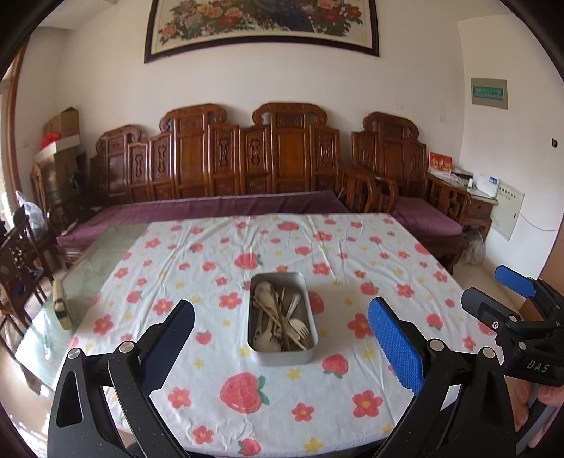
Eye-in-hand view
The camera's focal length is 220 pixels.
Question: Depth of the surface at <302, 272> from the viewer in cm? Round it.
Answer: 57 centimeters

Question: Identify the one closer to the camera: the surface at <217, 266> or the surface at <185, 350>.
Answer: the surface at <185, 350>

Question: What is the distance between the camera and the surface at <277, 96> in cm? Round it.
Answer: 127 centimeters

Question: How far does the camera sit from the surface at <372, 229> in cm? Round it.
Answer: 79 centimeters

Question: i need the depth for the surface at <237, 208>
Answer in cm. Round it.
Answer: 123 centimeters

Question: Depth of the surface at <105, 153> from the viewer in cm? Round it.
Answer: 125 centimeters

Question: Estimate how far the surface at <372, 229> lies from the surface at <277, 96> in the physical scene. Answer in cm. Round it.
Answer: 114 centimeters

